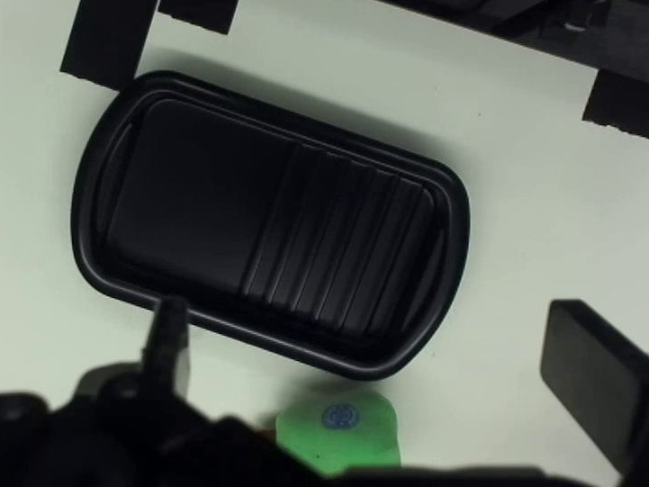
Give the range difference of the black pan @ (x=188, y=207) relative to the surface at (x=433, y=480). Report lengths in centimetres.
35.6 cm
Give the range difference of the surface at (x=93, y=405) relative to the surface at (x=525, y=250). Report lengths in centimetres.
-37.2 cm
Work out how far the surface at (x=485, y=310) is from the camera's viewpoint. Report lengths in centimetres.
48.5 cm
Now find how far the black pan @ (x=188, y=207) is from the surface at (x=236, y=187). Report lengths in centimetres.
3.6 cm
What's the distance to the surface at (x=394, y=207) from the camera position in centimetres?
46.6 cm
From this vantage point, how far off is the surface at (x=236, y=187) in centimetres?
45.6 cm
